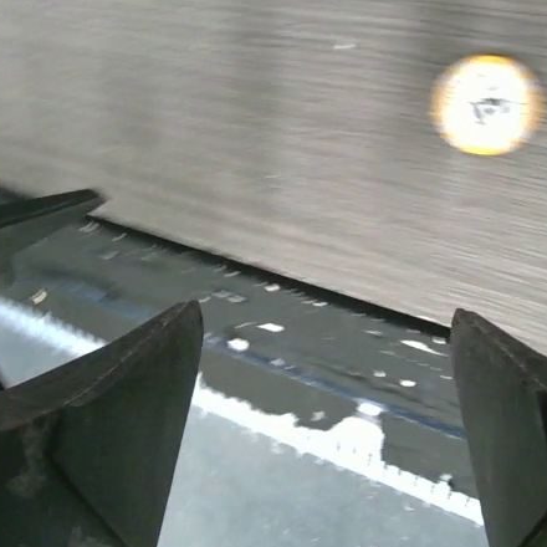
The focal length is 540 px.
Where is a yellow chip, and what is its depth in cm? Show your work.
Position in the image: (486, 90)
Endpoints: (432, 98), (539, 111)
Size in pixels = sqrt((539 - 432)^2 + (111 - 98)^2) = 108 px
Physical size: about 4.3 cm
Depth = focal length * physical size / size in pixels = 540 * 4.3 / 108 = 21.5 cm
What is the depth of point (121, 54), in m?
0.285
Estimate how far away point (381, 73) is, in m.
0.233
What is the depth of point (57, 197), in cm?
22.5
